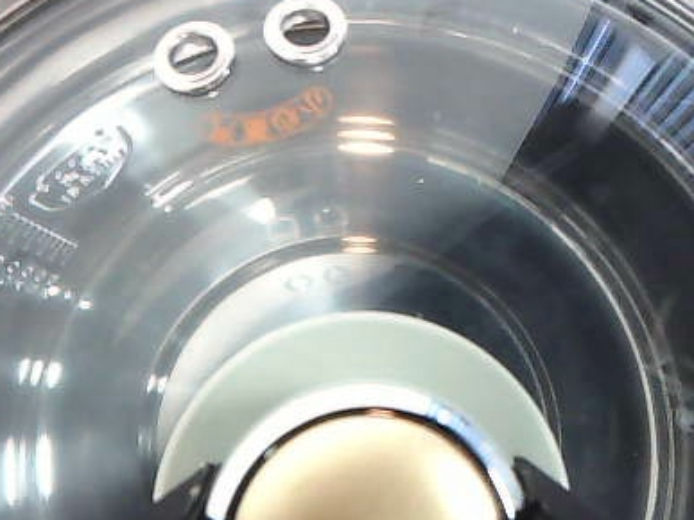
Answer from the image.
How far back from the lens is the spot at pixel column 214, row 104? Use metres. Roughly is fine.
0.19
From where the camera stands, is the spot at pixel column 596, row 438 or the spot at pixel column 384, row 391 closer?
spot at pixel column 384, row 391
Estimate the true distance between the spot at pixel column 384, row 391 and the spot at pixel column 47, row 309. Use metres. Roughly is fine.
0.11
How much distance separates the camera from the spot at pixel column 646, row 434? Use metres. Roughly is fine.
0.21
